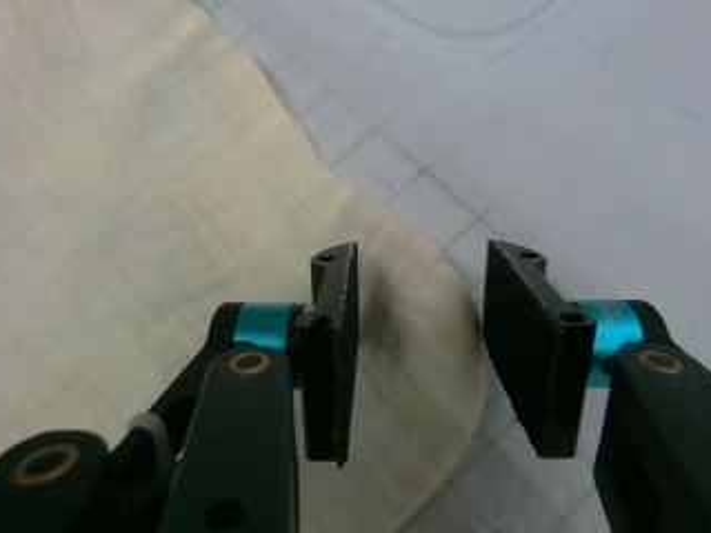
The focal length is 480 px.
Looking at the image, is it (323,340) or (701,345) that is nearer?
(323,340)

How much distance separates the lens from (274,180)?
0.437 ft

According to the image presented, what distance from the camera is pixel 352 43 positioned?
0.146 meters

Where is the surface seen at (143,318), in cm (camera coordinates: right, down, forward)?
(-5.4, 1.3, 12.5)

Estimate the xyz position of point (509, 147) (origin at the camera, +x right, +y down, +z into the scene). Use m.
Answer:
(0.040, -0.031, 0.124)

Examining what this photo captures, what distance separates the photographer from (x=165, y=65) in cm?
15.6

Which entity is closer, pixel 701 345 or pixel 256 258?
pixel 701 345

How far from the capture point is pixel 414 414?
0.345 ft

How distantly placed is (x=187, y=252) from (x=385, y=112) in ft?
0.217

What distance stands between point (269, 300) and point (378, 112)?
6.2 centimetres

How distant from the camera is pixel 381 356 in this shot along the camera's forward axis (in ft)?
0.347

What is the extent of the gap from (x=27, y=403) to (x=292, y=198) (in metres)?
0.084

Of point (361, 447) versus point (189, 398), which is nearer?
point (189, 398)

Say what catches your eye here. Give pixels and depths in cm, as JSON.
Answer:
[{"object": "cloth", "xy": [69, 223], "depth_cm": 14.0}]

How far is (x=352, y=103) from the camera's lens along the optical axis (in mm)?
138

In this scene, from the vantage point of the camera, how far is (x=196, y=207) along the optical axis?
13.4cm

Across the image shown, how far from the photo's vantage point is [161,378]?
0.118m

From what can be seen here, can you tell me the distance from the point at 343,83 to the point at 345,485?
10.7cm
